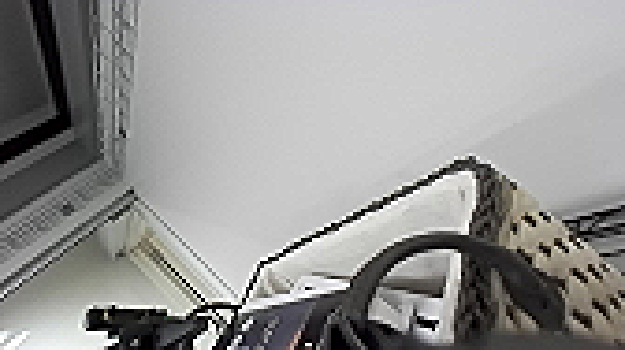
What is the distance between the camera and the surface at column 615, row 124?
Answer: Close to 32.4 centimetres.
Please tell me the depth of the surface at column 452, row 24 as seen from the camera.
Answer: Around 35.9 centimetres.
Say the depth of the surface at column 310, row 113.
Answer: Somewhere near 58.5 centimetres.
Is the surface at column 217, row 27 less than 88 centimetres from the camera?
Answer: yes
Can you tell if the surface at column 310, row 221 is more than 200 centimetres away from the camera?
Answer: no
